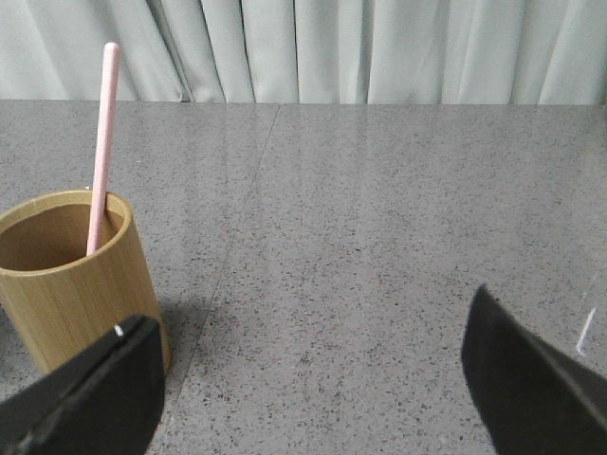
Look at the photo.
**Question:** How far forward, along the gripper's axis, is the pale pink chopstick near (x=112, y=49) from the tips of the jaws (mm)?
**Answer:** 187mm.

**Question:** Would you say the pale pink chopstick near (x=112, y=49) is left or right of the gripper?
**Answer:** Left.

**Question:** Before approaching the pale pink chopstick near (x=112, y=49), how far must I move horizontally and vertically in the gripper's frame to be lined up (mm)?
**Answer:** 112mm to the left, 66mm up.

